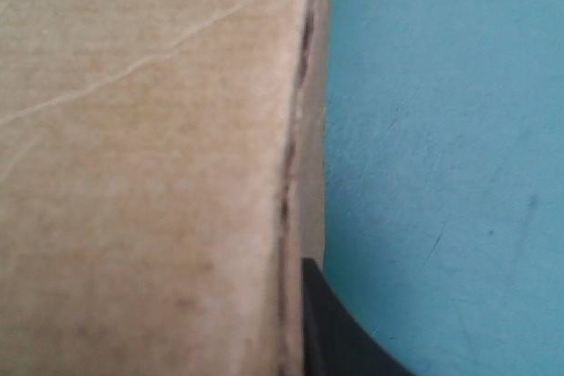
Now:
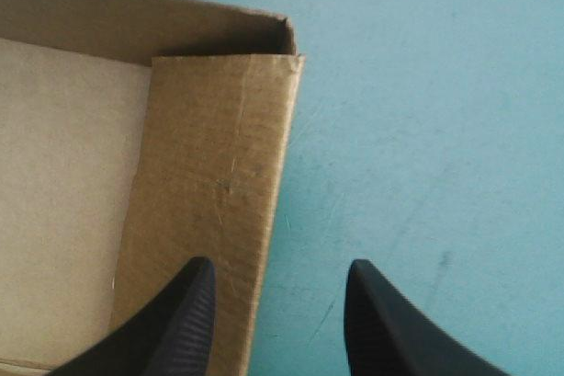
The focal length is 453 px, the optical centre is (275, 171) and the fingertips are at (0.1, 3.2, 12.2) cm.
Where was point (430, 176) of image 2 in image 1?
[512, 137]
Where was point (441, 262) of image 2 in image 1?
[530, 204]
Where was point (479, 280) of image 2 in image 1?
out of view
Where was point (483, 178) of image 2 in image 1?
[559, 138]
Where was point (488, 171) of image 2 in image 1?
[562, 132]
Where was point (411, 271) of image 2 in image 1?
[505, 211]
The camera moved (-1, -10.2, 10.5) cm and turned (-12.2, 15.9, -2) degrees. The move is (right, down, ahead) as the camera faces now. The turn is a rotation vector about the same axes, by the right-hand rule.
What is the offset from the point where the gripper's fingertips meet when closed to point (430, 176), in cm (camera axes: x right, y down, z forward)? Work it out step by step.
Same point in image 1: (512, 137)
Lens distortion: small
With the camera's turn undone = (512, 137) rotated by (12.2, -15.9, 2) degrees = (377, 51)
Parallax in y = 51 - 176 = -125 px
Pixels from centre = 51 - 171 = -120 px
Depth = (focal length · move down - pixels from centre · move ahead) / parallax = (453 · (-10.2) - (-120) · 10.5) / (-125) = (-4620.6 - (-1260)) / (-125) = -3360.6 / (-125) = 26.9 cm
Right of the camera = (x - centre x) · depth / focal length = (430 - 275) · 26.9 / 453 = 9.2 cm
Down from the camera = (y - centre y) · depth / focal length = (176 - 171) · 26.9 / 453 = 0.3 cm
From the fingertips = (right, down, depth) - fingertips = (9.2, 0.3, 26.9) - (0.1, 3.2, 12.2) = (9.1, -2.9, 14.7) cm
Between the fingers? no
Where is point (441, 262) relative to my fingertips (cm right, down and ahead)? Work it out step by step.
Same point in image 1: (530, 204)
Lens distortion: small
With the camera's turn undone = (530, 204) rotated by (12.2, -15.9, 2) degrees = (385, 114)
Parallax in y = 114 - 262 = -148 px
Pixels from centre = 114 - 171 = -57 px
Depth = (focal length · move down - pixels from centre · move ahead) / parallax = (453 · (-10.2) - (-57) · 10.5) / (-148) = (-4620.6 - (-598.5)) / (-148) = -4022.1 / (-148) = 27.2 cm
Right of the camera = (x - centre x) · depth / focal length = (441 - 275) · 27.2 / 453 = 10.0 cm
Down from the camera = (y - centre y) · depth / focal length = (262 - 171) · 27.2 / 453 = 5.5 cm
From the fingertips = (right, down, depth) - fingertips = (10.0, 5.5, 27.2) - (0.1, 3.2, 12.2) = (9.9, 2.3, 15.0) cm
Between the fingers? no
